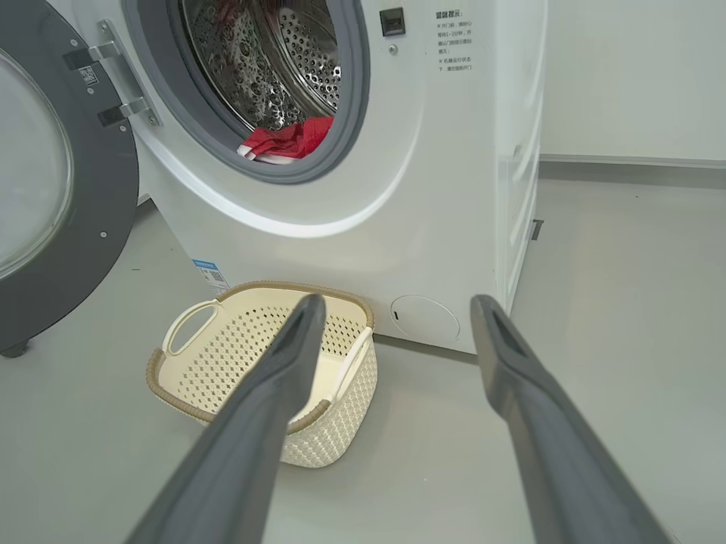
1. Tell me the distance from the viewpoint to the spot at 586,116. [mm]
758 millimetres
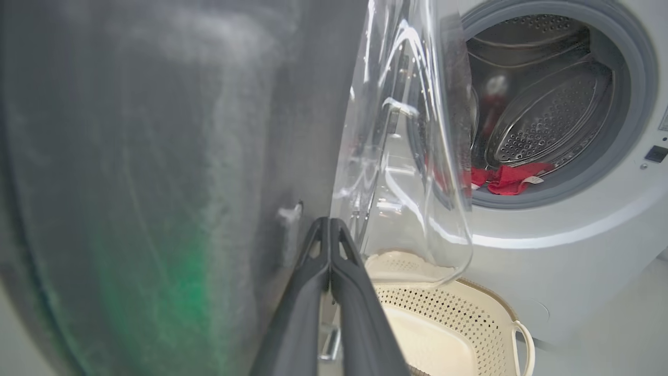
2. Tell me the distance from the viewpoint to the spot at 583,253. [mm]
401 millimetres
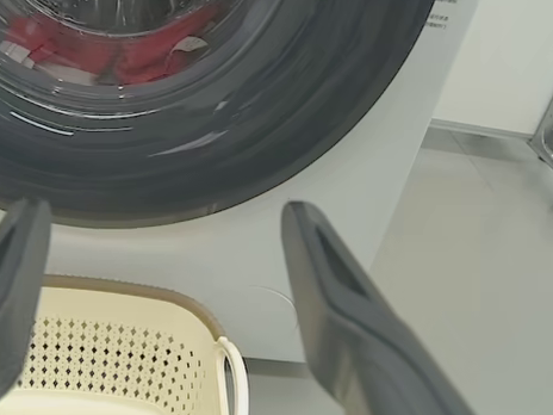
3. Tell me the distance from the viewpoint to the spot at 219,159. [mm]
438 millimetres
